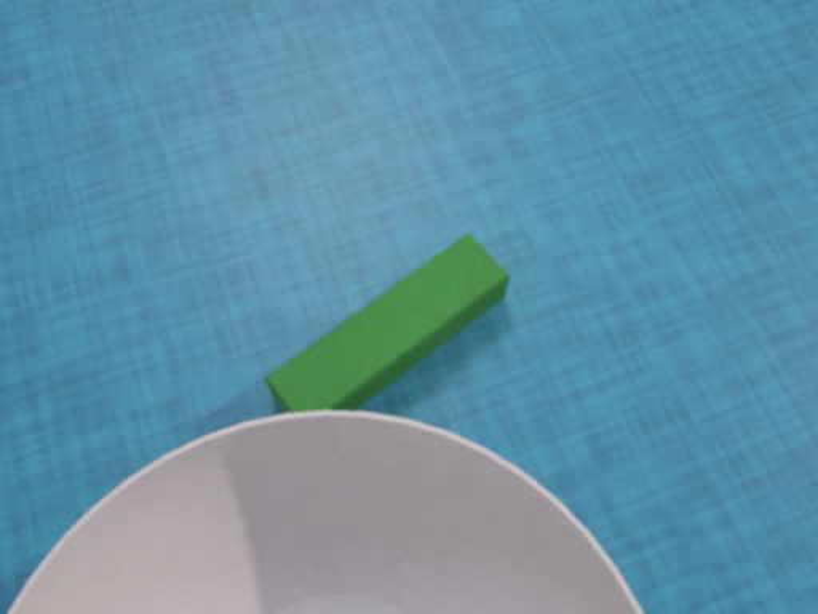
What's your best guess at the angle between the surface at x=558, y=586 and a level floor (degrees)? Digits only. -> 56
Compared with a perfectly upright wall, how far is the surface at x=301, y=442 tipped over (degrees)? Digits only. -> 19
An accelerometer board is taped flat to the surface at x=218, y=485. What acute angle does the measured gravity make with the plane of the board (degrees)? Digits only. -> 28
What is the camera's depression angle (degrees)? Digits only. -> 66
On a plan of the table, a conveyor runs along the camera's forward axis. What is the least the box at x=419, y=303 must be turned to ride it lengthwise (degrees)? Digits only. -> 51
